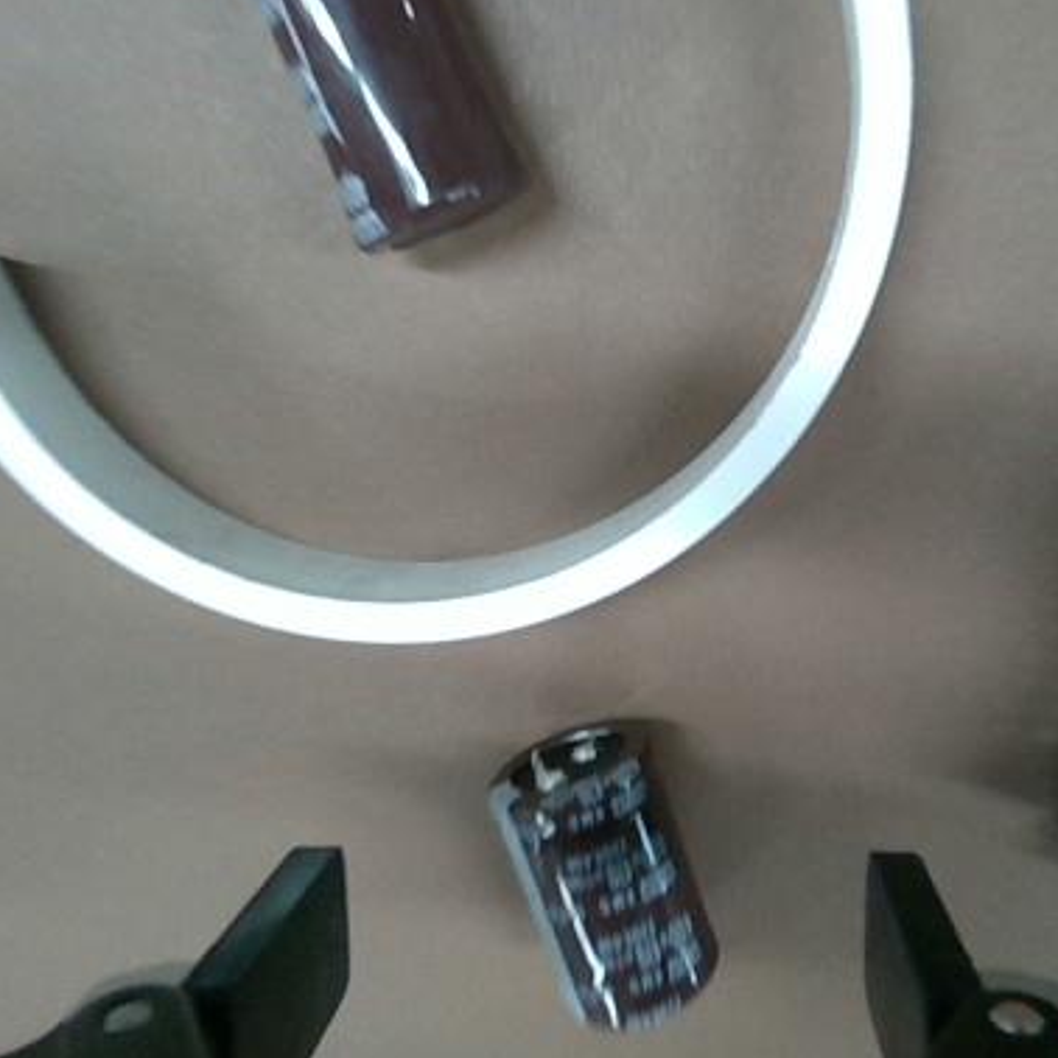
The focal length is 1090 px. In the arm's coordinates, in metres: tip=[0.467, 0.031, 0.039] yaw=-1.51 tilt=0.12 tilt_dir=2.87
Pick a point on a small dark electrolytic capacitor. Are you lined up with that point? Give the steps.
Small dark electrolytic capacitor: at (608, 877)
Spot straight below the gripper: (617, 853)
Offset right in the picture ≈ -0.001 m
Offset up in the picture ≈ -0.004 m
Picture right, in the arm's axes = (cos(yaw), sin(yaw)) = (cos(-1.51), sin(-1.51)) = (0.061, -0.998)
Picture up, in the arm's axes = (-sin(yaw), cos(yaw)) = (0.998, 0.061)
Move = offset right * picture right + offset up * picture up = -0.001 * (0.061, -0.998) + (-0.004) * (0.998, 0.061) = (-0.004, 0.001) m
Target = tip + move = (0.467, 0.031) + (-0.004, 0.001) = (0.463, 0.032) m
Distance to move = sqrt((-0.004)^2 + 0.001^2) = 0.004 m
Lined up (within 0.02 m)? 0.004 < 0.02, so yes
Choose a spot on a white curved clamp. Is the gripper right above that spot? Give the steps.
White curved clamp: at (468, 577)
Spot straight below the gripper: (617, 853)
Offset right in the picture ≈ -0.025 m
Offset up in the picture ≈ 0.047 m
Picture right, in the arm's axes = (cos(yaw), sin(yaw)) = (cos(-1.51), sin(-1.51)) = (0.061, -0.998)
Picture up, in the arm's axes = (-sin(yaw), cos(yaw)) = (0.998, 0.061)
Move = offset right * picture right + offset up * picture up = -0.025 * (0.061, -0.998) + 0.047 * (0.998, 0.061) = (0.045, 0.028) m
Target = tip + move = (0.467, 0.031) + (0.045, 0.028) = (0.512, 0.059) m
Distance to move = sqrt(0.045^2 + 0.028^2) = 0.053 m
Lined up (within 0.02 m)? 0.053 >= 0.02, so no
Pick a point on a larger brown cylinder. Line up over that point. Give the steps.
Larger brown cylinder: at (356, 34)
Spot straight below the gripper: (617, 853)
Offset right in the picture ≈ -0.032 m
Offset up in the picture ≈ 0.131 m
Picture right, in the arm's axes = (cos(yaw), sin(yaw)) = (cos(-1.51), sin(-1.51)) = (0.061, -0.998)
Picture up, in the arm's axes = (-sin(yaw), cos(yaw)) = (0.998, 0.061)
Move = offset right * picture right + offset up * picture up = -0.032 * (0.061, -0.998) + 0.131 * (0.998, 0.061) = (0.129, 0.040) m
Target = tip + move = (0.467, 0.031) + (0.129, 0.040) = (0.596, 0.071) m
Distance to move = sqrt(0.129^2 + 0.040^2) = 0.135 m
Lined up before the move (within 0.02 m)? 0.135 >= 0.02, so no
